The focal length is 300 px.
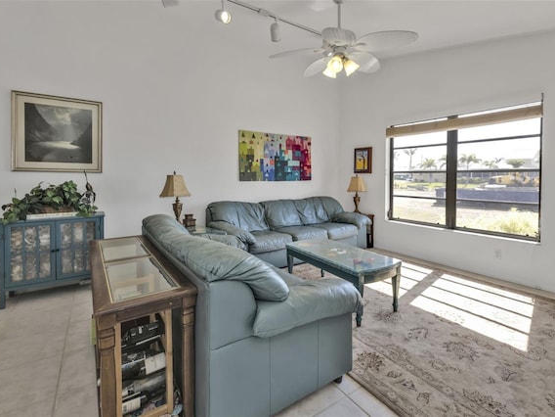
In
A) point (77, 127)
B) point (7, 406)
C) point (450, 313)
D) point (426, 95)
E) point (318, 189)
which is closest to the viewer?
point (7, 406)

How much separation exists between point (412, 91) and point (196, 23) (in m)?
3.22

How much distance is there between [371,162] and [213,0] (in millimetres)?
3357

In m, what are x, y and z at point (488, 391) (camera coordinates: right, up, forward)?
(1.25, -1.08, 1.76)

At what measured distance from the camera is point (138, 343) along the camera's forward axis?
1531 millimetres

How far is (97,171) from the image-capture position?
355 cm

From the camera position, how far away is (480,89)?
375cm

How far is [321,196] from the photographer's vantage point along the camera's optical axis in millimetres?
5592

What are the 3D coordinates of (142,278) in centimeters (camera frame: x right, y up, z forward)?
(-71, -37, 159)

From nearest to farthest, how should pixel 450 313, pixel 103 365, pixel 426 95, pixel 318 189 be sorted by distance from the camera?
pixel 103 365, pixel 450 313, pixel 426 95, pixel 318 189

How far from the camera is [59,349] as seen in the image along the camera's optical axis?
2226mm

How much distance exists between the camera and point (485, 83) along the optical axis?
370 cm

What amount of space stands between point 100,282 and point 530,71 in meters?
4.57

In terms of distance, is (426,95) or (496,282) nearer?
(496,282)

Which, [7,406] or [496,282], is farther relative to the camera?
[496,282]

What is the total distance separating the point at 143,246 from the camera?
2194mm

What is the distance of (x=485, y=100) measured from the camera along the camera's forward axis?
3.71m

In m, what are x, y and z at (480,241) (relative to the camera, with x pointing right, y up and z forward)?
(2.63, -0.42, 3.84)

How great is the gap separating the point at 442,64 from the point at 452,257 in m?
2.69

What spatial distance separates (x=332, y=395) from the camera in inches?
67.9

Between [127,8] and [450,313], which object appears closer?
[450,313]

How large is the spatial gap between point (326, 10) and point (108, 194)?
327cm

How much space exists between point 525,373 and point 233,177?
3.84 metres
